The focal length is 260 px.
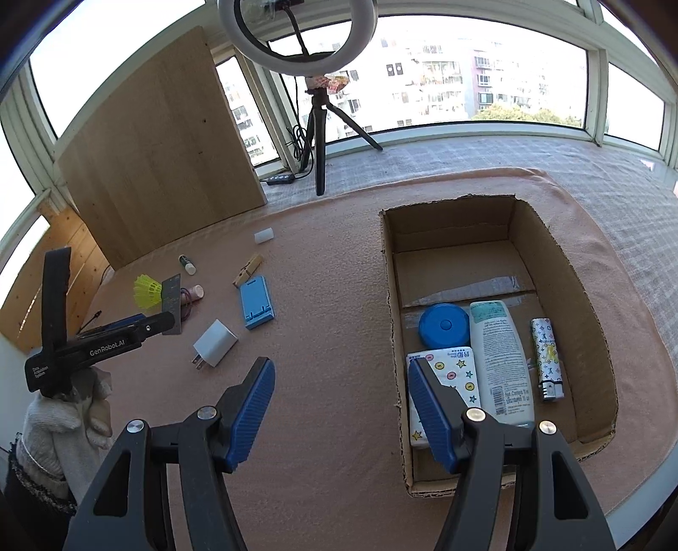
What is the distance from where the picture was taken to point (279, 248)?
37.4 cm

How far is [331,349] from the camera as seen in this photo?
10.13 inches

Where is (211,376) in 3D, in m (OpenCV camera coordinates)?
(-0.152, 0.097, 0.271)

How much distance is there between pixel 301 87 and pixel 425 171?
318 mm

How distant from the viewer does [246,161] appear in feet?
1.351

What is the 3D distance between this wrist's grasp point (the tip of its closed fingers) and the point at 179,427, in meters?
0.084

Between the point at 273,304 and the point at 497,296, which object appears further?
the point at 273,304

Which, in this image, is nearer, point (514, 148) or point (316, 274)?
point (316, 274)

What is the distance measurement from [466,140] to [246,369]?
0.607m

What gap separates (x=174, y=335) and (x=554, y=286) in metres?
0.477

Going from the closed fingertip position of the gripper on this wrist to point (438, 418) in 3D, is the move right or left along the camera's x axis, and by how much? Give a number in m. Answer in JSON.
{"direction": "right", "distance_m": 0.031}

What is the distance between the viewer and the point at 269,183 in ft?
1.723

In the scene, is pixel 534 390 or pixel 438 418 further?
pixel 534 390

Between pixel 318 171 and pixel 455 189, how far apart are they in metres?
0.232

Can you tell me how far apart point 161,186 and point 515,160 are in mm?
728

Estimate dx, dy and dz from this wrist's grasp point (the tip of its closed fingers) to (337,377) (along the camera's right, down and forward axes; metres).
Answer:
(-0.003, 0.041, 0.108)

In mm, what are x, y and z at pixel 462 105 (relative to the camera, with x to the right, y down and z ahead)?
(290, -447, 449)

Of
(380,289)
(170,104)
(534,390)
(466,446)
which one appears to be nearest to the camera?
(466,446)

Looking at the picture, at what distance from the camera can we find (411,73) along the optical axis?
1.330ft

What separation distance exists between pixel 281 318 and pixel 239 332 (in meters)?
0.057

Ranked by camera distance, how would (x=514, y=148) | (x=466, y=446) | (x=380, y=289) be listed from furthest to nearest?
(x=514, y=148), (x=380, y=289), (x=466, y=446)

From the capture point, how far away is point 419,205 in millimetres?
255

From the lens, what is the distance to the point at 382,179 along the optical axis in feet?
1.391

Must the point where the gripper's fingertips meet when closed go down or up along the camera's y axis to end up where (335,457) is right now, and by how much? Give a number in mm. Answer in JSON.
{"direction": "down", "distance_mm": 103}

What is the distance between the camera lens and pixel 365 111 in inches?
18.96

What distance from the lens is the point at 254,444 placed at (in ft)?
0.698

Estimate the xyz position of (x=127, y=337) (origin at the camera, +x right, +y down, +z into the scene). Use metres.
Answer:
(-0.179, 0.036, 0.163)
